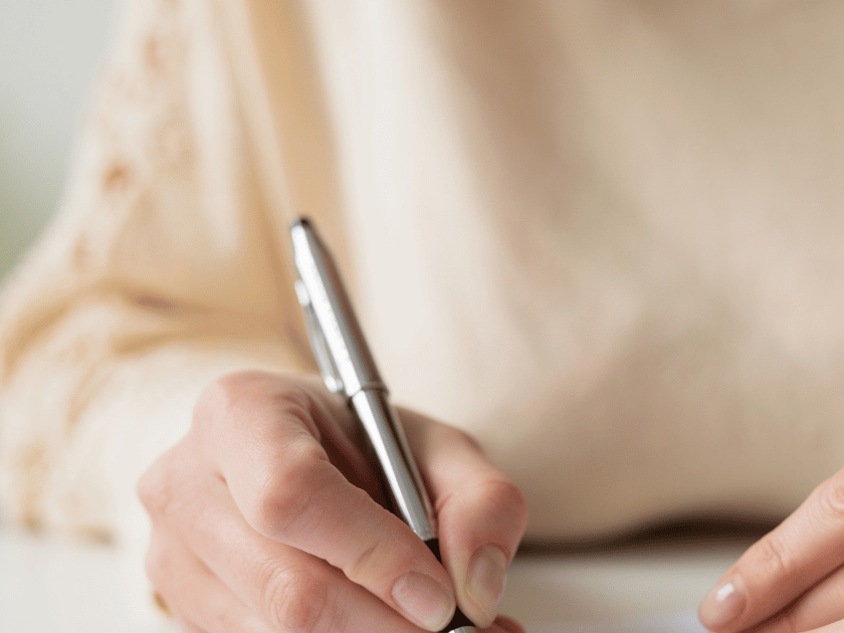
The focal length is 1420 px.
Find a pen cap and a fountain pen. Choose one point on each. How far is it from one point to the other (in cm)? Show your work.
Pen cap: pixel (332, 310), depth ≈ 34.6 cm
Fountain pen: pixel (375, 421), depth ≈ 33.0 cm
Difference across the image ≈ 3.0 cm
Depth difference = 34.6 − 33.0 = 1.6 cm
Total distance = √(difference across the image² + depth difference²) = √(3.0² + 1.6²) = 3.4 cm
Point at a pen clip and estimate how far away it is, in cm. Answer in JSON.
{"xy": [319, 342], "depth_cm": 36.1}
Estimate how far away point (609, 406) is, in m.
0.429
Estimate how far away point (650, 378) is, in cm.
42.8
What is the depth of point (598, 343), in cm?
42.8
